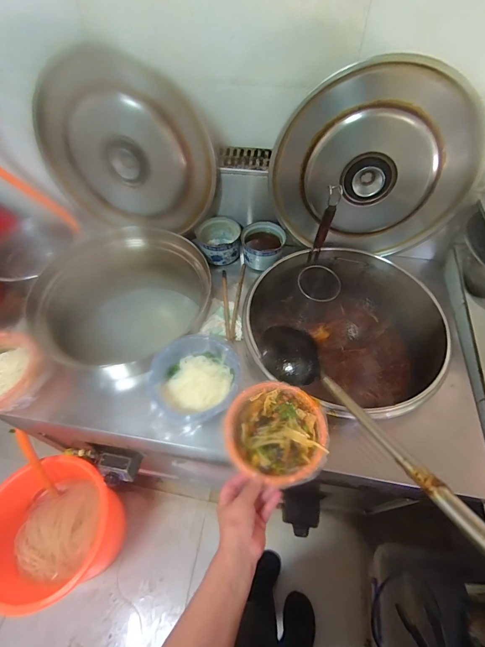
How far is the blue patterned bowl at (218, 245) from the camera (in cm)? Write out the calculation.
Edge pixels: (219, 216), (219, 266)
Physical size ≈ 14.2 cm
Size in pixels = 266 - 216 = 50 px
Focal length ≈ 320 px
Distance from the camera = focal length * physical size / size in pixels = 320 * 14.2 / 50 = 90.9 cm
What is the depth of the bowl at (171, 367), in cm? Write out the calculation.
Edge pixels: (147, 378), (239, 378)
Physical size ≈ 19.2 cm
Size in pixels = 239 - 147 = 92 px
Distance from the camera = focal length * physical size / size in pixels = 320 * 19.2 / 92 = 66.8 cm
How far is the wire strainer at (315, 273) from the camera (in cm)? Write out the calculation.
Edge pixels: (330, 186), (329, 302)
Physical size ≈ 29.3 cm
Size in pixels = sqrt((330 - 329)^2 + (302 - 186)^2) = 116 px
Distance from the camera = focal length * physical size / size in pixels = 320 * 29.3 / 116 = 80.8 cm
